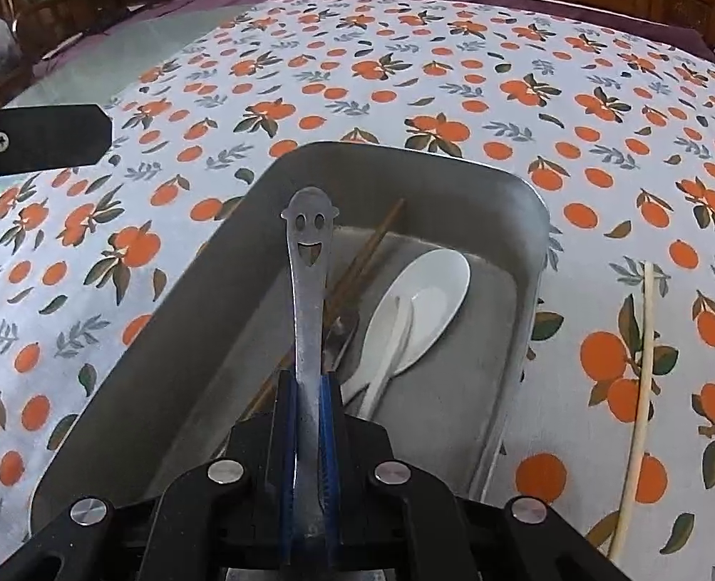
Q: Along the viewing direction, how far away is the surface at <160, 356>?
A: 14.8 centimetres, roughly.
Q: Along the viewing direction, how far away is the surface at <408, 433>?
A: 16.5 centimetres, roughly.
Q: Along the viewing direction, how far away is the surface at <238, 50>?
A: 45.4 centimetres, roughly.
